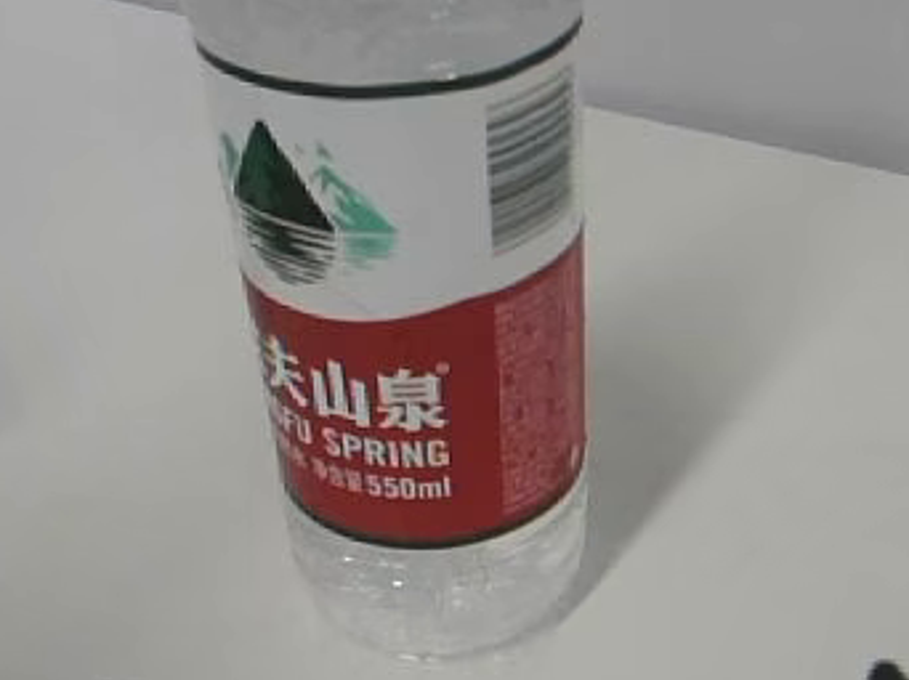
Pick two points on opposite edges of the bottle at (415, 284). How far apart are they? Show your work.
Real size ~ 6.2 cm
Edges: (245, 284), (583, 284)
Size in the image = 583 - 245 = 338 px
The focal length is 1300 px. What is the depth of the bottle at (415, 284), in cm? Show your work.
Depth = focal length * real size / size in the image = 1300 * 6.2 / 338 = 23.8 cm
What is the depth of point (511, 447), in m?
0.247
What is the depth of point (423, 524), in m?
0.253
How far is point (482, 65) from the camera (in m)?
0.201
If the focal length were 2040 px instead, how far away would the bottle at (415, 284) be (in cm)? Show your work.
Depth = focal length * real size / size in the image = 2040 * 6.2 / 338 = 37.4 cm
